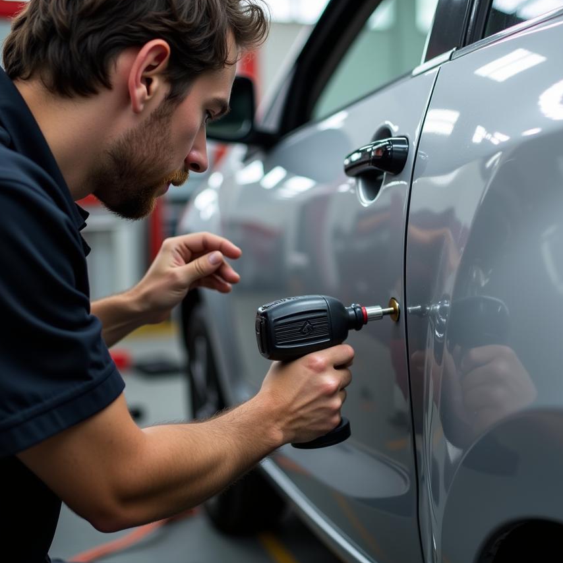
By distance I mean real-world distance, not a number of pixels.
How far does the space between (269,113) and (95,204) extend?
4.48 meters

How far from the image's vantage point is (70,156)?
39.4 inches

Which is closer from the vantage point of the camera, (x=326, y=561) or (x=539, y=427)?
(x=539, y=427)

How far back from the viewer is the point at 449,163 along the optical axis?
94cm

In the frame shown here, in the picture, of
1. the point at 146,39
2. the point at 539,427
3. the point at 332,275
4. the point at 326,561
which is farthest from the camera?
the point at 326,561

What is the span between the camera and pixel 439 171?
0.96 meters

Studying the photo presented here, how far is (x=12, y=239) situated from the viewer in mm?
769

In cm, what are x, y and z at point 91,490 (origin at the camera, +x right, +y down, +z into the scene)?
(-23, 25, 86)

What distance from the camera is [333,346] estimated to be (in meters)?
1.06

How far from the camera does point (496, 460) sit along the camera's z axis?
2.73ft

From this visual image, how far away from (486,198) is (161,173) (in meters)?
0.50

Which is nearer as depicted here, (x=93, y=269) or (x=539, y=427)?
(x=539, y=427)

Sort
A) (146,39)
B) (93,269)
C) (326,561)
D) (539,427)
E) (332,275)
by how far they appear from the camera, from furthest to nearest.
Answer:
1. (93,269)
2. (326,561)
3. (332,275)
4. (146,39)
5. (539,427)

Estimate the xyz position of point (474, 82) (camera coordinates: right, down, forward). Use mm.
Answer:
(265, -272, 946)

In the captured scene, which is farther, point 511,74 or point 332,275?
point 332,275

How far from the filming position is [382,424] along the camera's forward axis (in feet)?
3.81

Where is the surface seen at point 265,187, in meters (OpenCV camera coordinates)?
(-0.04, -0.24, 1.78)

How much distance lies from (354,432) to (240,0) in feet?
2.58

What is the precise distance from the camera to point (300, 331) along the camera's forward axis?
3.36 ft

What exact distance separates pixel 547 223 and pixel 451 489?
380mm

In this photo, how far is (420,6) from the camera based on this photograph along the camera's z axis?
4.31m

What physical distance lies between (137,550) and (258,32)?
1.68 metres

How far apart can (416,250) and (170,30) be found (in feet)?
1.55
